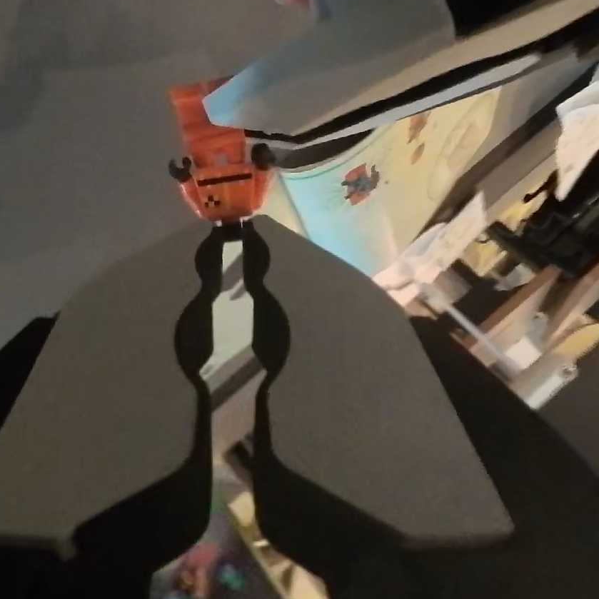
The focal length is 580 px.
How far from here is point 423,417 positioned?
8.1cm

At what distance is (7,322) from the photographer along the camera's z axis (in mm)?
261

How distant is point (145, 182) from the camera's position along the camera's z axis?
0.254m

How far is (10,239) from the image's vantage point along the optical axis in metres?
0.224

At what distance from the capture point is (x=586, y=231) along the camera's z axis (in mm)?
1846

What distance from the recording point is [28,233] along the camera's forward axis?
0.749 feet

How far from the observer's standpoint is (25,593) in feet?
0.190

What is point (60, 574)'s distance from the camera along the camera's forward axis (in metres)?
0.060

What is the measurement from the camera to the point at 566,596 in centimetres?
6.4
